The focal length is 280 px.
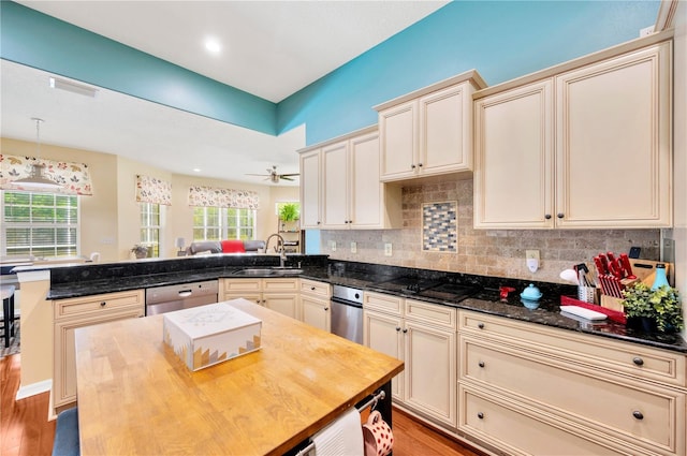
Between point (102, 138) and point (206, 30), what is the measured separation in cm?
318

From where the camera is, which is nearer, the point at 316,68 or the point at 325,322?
the point at 325,322

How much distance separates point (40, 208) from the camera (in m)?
4.78

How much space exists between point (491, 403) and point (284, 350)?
131cm

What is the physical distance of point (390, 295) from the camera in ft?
6.97

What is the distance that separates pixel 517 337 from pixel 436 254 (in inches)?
39.6

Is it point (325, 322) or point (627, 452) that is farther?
point (325, 322)

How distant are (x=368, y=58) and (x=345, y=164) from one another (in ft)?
3.84

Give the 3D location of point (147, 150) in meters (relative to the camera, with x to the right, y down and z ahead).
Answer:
(-3.57, -1.41, 5.16)

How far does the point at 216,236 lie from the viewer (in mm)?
8484

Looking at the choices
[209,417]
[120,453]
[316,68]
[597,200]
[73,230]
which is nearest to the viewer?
[120,453]

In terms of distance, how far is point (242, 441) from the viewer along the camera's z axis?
65 centimetres

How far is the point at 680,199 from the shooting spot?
4.16 ft

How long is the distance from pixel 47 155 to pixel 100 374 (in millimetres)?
5889

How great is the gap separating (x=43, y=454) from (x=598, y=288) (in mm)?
3441

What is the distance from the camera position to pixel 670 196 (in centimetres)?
135

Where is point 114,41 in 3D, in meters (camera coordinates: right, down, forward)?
(-2.16, -1.76, 2.67)

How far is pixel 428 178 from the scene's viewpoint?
2.27 m

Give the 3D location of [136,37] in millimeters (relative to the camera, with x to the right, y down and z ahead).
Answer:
(-1913, -1769, 2627)

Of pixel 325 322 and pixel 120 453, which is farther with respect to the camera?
pixel 325 322

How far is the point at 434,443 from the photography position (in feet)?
5.87

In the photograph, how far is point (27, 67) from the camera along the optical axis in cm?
232

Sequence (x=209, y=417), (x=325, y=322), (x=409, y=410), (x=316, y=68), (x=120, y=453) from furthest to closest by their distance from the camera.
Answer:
(x=316, y=68), (x=325, y=322), (x=409, y=410), (x=209, y=417), (x=120, y=453)
